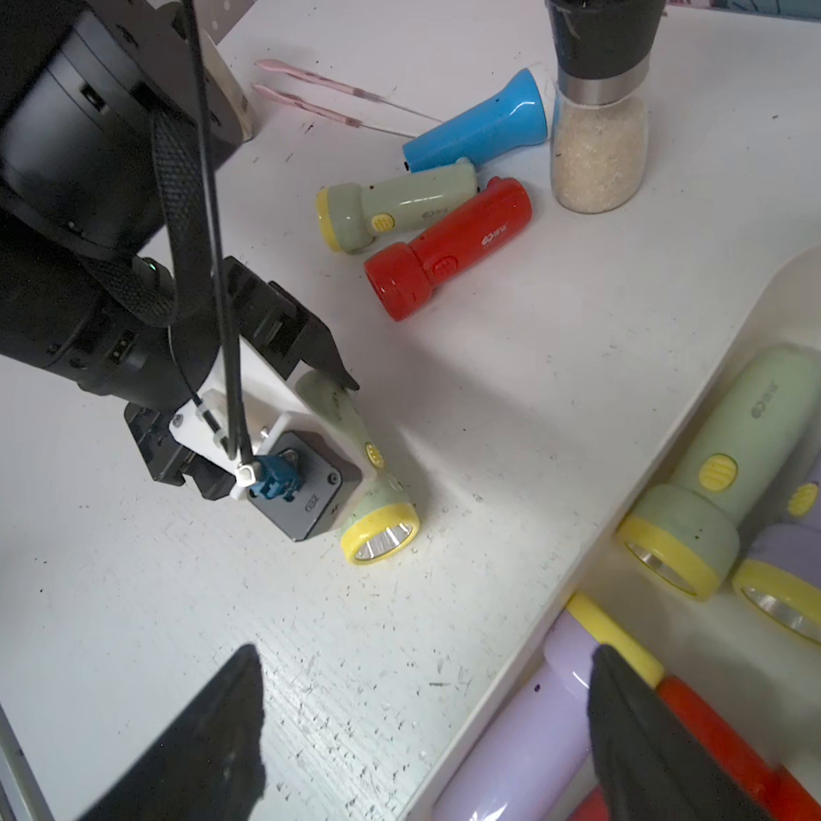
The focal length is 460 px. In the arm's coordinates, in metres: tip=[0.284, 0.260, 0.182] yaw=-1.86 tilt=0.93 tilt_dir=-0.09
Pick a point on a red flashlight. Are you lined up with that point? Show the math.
Red flashlight: at (455, 243)
Where the gripper would land, going straight down: (509, 651)
Offset right in the image ≈ -0.017 m
Offset up in the image ≈ 0.231 m
Image right, in the arm's axes = (cos(yaw), sin(yaw)) = (cos(-1.86), sin(-1.86)) = (-0.285, -0.958)
Image up, in the arm's axes = (-sin(yaw), cos(yaw)) = (0.958, -0.285)
Move = offset right × image right + offset up × image up = -0.017 × (-0.285, -0.958) + 0.231 × (0.958, -0.285) = (0.226, -0.050) m
Target = tip + move = (0.284, 0.260) + (0.226, -0.050) = (0.510, 0.210) m
Length of the move = √(0.226² + (-0.050)²) = 0.231 m
Lined up (within 0.02 m)? 0.231 ≥ 0.02, so no
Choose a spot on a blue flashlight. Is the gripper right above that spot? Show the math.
Blue flashlight: at (476, 128)
Where the gripper would land, going straight down: (509, 651)
Offset right in the image ≈ 0.001 m
Offset up in the image ≈ 0.325 m
Image right, in the arm's axes = (cos(yaw), sin(yaw)) = (cos(-1.86), sin(-1.86)) = (-0.285, -0.958)
Image up, in the arm's axes = (-sin(yaw), cos(yaw)) = (0.958, -0.285)
Move = offset right × image right + offset up × image up = 0.001 × (-0.285, -0.958) + 0.325 × (0.958, -0.285) = (0.311, -0.094) m
Target = tip + move = (0.284, 0.260) + (0.311, -0.094) = (0.595, 0.166) m
Length of the move = √(0.311² + (-0.094)²) = 0.325 m
Lined up (within 0.02 m)? 0.325 ≥ 0.02, so no
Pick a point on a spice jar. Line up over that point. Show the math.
Spice jar: at (596, 157)
Where the gripper would land, going straight down: (509, 651)
Offset right in the image ≈ 0.076 m
Offset up in the image ≈ 0.261 m
Image right, in the arm's axes = (cos(yaw), sin(yaw)) = (cos(-1.86), sin(-1.86)) = (-0.285, -0.958)
Image up, in the arm's axes = (-sin(yaw), cos(yaw)) = (0.958, -0.285)
Move = offset right × image right + offset up × image up = 0.076 × (-0.285, -0.958) + 0.261 × (0.958, -0.285) = (0.228, -0.147) m
Target = tip + move = (0.284, 0.260) + (0.228, -0.147) = (0.512, 0.113) m
Length of the move = √(0.228² + (-0.147)²) = 0.271 m
Lined up before the move (within 0.02 m)? 0.271 ≥ 0.02, so no
